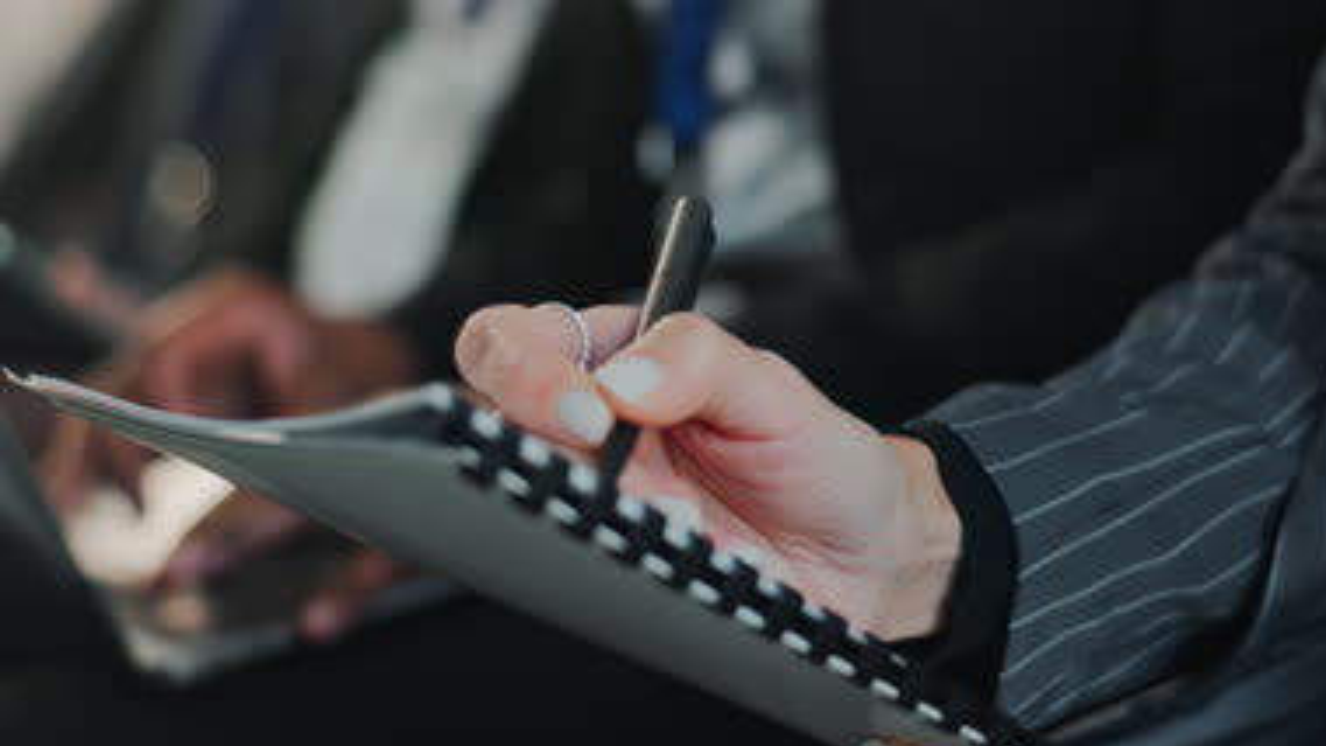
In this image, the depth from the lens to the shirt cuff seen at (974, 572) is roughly 73.9 centimeters.
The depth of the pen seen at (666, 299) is 67.3 centimeters.
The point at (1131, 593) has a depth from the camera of 77.2 centimeters.
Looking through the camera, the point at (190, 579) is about 101.3 centimeters away.
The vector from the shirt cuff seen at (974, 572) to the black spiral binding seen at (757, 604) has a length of 15.1 centimeters.
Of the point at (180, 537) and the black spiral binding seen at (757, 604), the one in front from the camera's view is the black spiral binding seen at (757, 604).
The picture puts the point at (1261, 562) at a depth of 80.5 centimeters.
